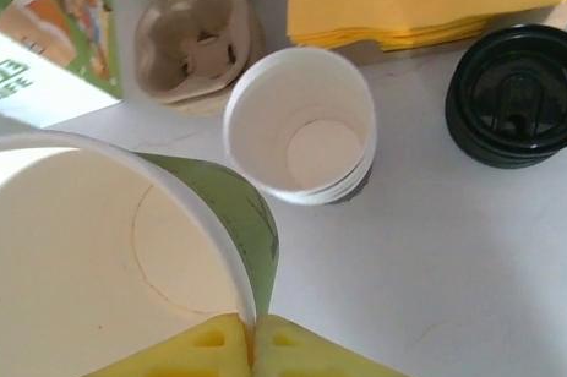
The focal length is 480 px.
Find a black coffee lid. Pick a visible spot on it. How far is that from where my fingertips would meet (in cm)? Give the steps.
Where the fingertips would meet: pixel (250, 339), depth: about 9.4 cm
Black coffee lid: pixel (528, 87), depth: about 32.7 cm
Forward = object depth - fingertip depth = 32.7 - 9.4 = 23.3 cm
Right of the fingertips: about 19.4 cm
Down from the fingertips: about -8.9 cm
Total distance = sqrt(forward^2 + right^2 + down^2) = sqrt(23.3^2 + 19.4^2 + (-8.9)^2) = 31.6 cm
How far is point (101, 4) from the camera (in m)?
0.517
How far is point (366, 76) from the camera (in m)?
0.429
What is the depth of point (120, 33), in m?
0.532
